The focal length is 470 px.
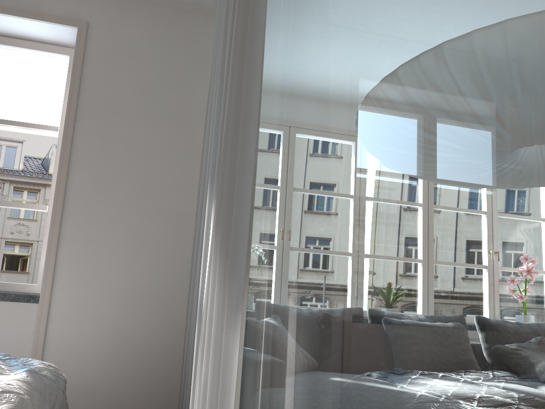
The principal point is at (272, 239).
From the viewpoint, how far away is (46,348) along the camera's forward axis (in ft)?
8.70

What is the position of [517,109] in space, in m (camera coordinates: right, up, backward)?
(0.20, 0.11, -0.38)

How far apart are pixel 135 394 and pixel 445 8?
267cm

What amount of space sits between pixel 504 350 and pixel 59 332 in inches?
107

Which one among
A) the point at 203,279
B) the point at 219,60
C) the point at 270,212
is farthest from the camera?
the point at 219,60

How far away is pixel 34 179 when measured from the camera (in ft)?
190

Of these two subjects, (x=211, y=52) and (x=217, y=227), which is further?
(x=211, y=52)

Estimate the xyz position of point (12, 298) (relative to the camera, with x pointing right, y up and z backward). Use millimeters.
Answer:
(-1461, -329, -2644)

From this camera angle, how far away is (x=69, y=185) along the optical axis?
2812 mm

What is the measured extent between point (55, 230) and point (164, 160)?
2.52 feet

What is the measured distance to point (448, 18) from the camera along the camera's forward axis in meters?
0.50

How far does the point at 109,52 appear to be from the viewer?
118 inches

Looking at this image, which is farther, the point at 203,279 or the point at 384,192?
the point at 203,279

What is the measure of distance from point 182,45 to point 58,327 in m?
1.94

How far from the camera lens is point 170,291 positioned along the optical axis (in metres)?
2.85

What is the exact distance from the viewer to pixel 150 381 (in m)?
2.75

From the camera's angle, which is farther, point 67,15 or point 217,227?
point 67,15

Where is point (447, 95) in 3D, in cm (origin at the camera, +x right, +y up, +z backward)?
(18, 15, -49)

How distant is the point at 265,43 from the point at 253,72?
0.45m

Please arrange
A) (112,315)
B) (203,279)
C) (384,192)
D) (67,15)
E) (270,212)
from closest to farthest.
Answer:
(384,192)
(270,212)
(203,279)
(112,315)
(67,15)

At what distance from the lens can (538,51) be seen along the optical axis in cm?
37

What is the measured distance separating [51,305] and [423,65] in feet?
8.69

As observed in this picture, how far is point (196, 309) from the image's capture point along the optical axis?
1.91 m
